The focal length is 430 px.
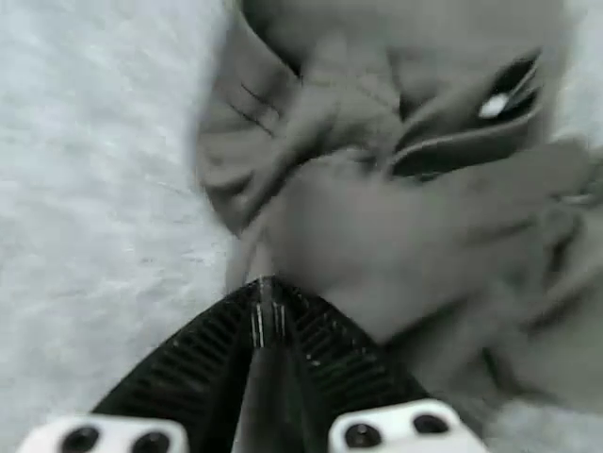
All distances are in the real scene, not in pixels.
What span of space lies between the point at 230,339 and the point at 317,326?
0.071 feet

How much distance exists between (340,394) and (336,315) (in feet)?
0.093

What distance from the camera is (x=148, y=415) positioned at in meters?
0.079

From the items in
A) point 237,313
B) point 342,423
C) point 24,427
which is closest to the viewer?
point 342,423

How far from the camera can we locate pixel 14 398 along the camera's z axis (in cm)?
15.0

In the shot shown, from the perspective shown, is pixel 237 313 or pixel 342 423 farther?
pixel 237 313

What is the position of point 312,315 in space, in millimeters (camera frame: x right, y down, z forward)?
(6, 24, 111)

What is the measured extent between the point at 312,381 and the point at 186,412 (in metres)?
0.025

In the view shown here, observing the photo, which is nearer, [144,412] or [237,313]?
[144,412]

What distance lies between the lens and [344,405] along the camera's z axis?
82 millimetres

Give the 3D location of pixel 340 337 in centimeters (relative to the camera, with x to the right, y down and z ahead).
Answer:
(1.2, 2.8, 10.2)

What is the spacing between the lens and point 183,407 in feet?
0.268

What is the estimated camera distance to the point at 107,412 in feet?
0.261

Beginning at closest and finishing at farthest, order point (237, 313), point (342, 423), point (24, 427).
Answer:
point (342, 423), point (237, 313), point (24, 427)

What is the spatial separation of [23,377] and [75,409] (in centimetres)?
2.1

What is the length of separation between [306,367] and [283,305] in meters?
0.026

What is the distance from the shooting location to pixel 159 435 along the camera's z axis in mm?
72

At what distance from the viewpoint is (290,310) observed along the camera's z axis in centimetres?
11.5

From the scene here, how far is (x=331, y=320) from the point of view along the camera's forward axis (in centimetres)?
10.9

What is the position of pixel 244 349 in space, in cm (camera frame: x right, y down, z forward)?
(-1.2, 3.2, 10.8)

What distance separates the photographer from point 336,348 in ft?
0.322

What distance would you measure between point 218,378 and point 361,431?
3.2 centimetres
